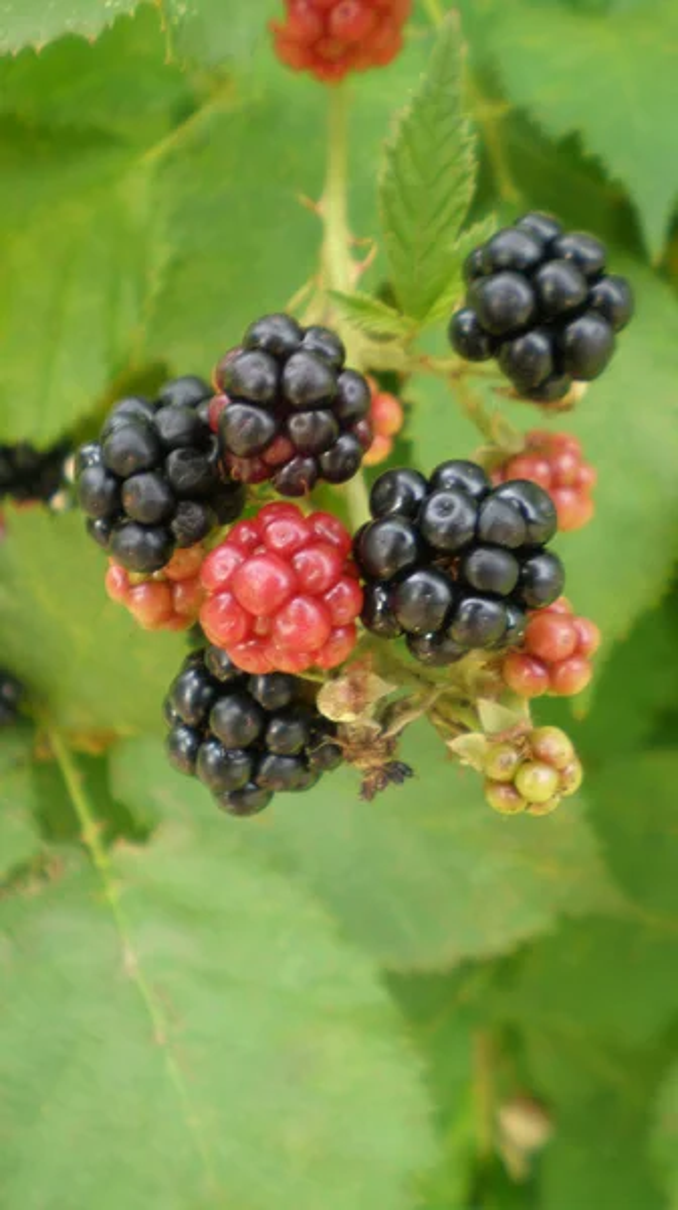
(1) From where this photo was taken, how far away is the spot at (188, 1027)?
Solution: 23.2 centimeters
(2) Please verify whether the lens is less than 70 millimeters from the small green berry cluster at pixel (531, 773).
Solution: no
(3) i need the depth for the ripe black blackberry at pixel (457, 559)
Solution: 16.7 centimeters
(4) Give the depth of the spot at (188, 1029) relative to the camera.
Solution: 23.2 centimeters
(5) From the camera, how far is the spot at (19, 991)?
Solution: 23.2 centimeters
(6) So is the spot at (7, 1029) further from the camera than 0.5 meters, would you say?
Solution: no
